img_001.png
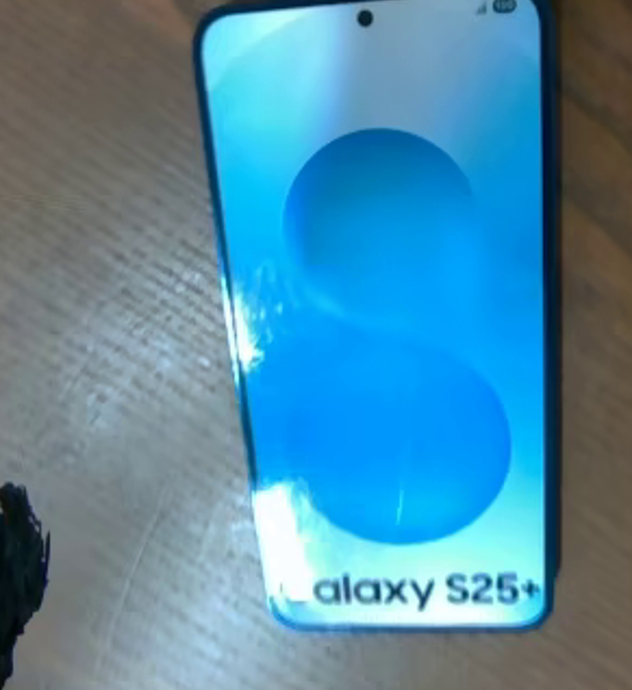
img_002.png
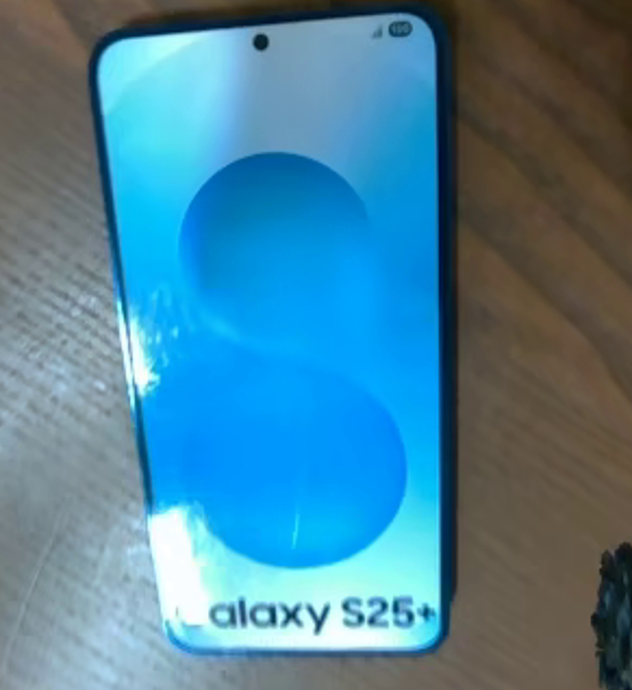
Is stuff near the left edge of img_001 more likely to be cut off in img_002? Yes
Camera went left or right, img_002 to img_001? Left
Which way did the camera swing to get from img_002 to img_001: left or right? Left
